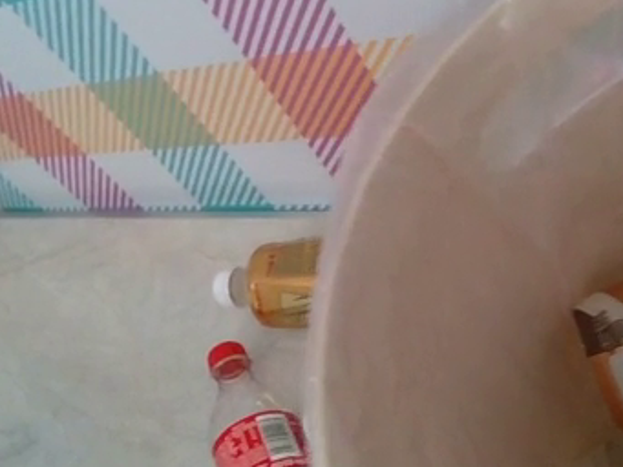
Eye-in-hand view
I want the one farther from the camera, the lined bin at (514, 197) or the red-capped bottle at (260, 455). red-capped bottle
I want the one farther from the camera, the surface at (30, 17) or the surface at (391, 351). surface at (30, 17)
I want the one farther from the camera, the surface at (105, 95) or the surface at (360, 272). surface at (105, 95)
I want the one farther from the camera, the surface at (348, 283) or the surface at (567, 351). surface at (567, 351)
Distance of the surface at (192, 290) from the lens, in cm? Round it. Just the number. 65
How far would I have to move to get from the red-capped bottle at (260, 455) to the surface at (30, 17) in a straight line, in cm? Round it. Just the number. 37
